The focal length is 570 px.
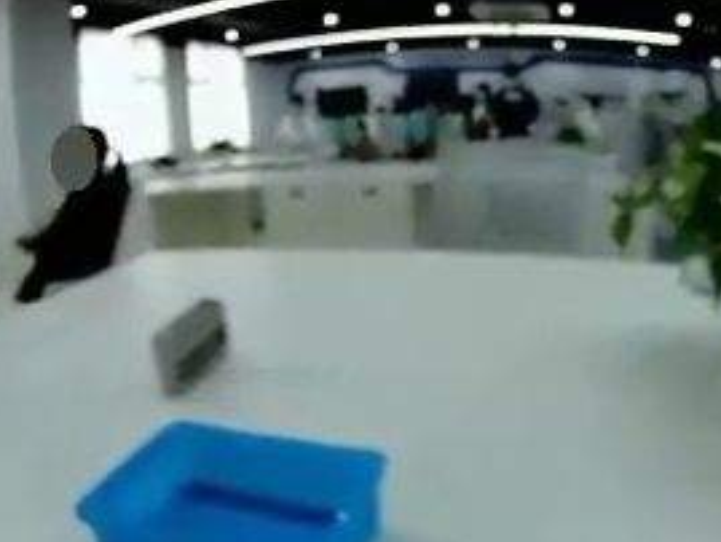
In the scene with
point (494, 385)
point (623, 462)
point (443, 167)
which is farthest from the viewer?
point (443, 167)

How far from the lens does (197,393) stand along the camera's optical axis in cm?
56.1

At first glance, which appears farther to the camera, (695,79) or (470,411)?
(695,79)

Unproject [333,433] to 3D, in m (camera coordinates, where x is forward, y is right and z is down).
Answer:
(0.476, -0.024, 0.140)

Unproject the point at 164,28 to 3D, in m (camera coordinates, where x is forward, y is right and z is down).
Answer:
(5.115, -1.949, -2.477)

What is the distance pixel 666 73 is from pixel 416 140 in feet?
8.302

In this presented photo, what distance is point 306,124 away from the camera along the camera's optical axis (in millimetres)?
5476

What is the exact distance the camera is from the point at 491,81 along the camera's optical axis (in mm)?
5033

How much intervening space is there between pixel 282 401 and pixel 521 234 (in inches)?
47.79

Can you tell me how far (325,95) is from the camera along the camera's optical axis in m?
5.414

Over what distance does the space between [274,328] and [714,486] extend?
55.2 cm

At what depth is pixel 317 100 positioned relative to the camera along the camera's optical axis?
5.381 m

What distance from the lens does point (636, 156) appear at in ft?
9.889

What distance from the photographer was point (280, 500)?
381mm

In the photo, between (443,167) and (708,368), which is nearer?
(708,368)

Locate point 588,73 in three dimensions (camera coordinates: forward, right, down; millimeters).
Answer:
(4847, 2118, -1910)

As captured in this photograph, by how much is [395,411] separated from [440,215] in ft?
3.981

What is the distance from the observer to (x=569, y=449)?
427 millimetres

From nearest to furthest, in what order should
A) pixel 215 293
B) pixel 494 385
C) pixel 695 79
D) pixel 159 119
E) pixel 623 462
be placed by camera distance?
pixel 623 462, pixel 494 385, pixel 215 293, pixel 695 79, pixel 159 119

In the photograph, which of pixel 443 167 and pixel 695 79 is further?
pixel 695 79

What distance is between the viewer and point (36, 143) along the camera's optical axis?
356.8cm

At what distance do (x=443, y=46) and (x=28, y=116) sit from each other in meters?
3.614

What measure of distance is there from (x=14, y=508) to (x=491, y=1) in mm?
5442
